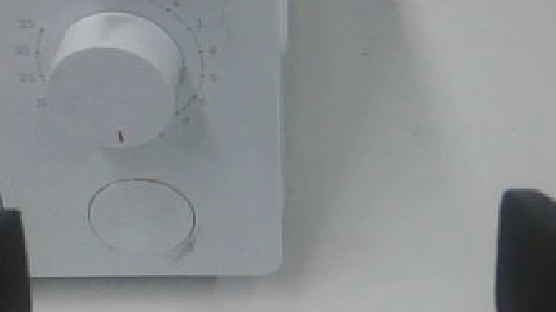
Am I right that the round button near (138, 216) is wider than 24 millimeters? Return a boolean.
True
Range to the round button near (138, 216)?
27.7 centimeters
